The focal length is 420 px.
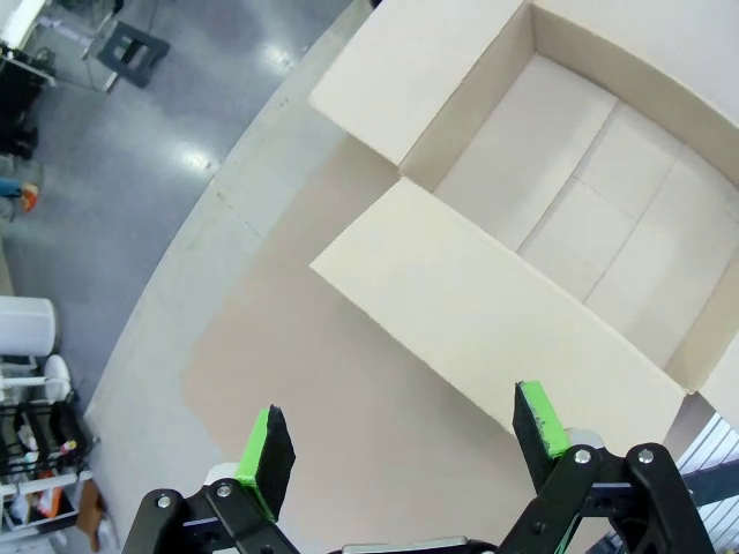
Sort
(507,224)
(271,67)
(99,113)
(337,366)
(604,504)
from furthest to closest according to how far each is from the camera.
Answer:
(99,113) → (271,67) → (337,366) → (507,224) → (604,504)

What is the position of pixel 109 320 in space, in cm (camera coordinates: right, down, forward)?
(-141.8, 20.9, 198.9)

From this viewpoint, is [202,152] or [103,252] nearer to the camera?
[202,152]

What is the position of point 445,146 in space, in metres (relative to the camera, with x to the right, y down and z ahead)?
(0.085, -0.149, 0.436)

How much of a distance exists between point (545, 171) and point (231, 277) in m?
1.46

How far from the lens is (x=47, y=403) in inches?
77.30

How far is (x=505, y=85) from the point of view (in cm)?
44.8

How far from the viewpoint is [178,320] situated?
176.7 centimetres

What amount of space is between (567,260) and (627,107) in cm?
21.0

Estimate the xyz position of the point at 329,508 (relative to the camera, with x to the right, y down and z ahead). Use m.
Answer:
(-0.050, 0.302, 0.501)

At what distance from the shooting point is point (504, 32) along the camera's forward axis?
37.2 cm

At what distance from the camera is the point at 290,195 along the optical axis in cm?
160.8

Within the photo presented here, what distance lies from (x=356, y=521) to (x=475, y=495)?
0.16m

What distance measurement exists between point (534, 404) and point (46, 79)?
15.625 ft

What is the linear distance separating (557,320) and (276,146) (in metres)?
1.56

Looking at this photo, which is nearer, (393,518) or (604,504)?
(604,504)

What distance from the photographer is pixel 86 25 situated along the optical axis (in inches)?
109.22

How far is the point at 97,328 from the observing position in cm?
202.8

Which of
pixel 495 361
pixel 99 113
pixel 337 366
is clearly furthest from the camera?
pixel 99 113

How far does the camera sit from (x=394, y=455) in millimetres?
477

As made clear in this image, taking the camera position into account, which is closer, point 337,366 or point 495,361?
point 495,361

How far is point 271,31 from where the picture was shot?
1771 mm

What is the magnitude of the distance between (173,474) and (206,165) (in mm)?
1478
